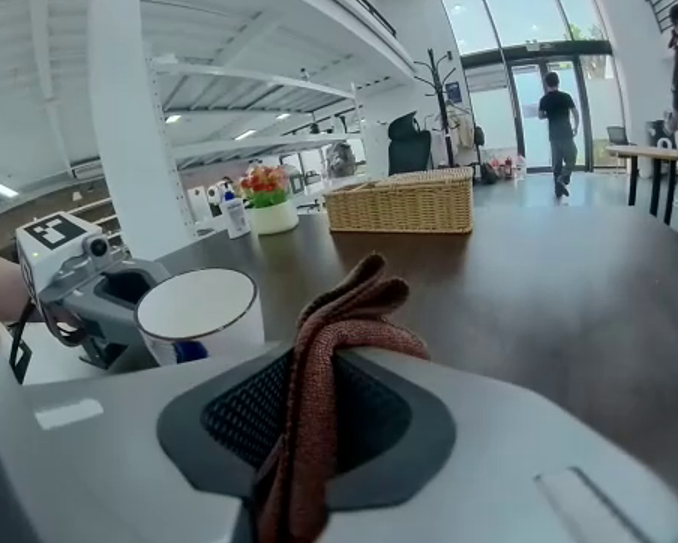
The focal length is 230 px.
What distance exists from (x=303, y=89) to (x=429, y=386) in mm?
1981

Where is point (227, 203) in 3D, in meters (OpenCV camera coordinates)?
(-0.326, -0.192, 0.589)

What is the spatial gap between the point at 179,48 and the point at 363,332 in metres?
3.067

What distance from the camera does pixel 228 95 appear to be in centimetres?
114.5

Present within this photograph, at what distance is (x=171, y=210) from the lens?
0.730 m

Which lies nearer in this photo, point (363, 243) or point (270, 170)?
point (363, 243)

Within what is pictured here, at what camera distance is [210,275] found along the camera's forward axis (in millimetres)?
149

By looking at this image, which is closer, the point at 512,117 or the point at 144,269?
the point at 144,269

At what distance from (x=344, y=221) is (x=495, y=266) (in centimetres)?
31.6

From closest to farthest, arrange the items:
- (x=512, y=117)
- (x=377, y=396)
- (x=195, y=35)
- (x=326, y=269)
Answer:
(x=377, y=396) < (x=326, y=269) < (x=195, y=35) < (x=512, y=117)

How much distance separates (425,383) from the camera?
0.073m

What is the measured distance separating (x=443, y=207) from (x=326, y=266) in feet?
0.740

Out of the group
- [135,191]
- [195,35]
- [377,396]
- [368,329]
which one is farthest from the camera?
[195,35]

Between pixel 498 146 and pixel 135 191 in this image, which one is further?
pixel 498 146

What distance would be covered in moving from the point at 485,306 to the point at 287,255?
0.342 meters

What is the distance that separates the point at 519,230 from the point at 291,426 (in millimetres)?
430

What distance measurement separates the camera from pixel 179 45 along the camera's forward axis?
4.116ft

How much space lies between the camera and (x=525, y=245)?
0.289 m

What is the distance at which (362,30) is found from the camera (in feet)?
5.751

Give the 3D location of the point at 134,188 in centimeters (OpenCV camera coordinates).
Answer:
(-77.3, -28.5, 61.7)

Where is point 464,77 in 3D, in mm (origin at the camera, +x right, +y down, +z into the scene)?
(2458, -3466, 2997)

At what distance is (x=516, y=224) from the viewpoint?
0.358m

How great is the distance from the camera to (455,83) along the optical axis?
312.2 cm
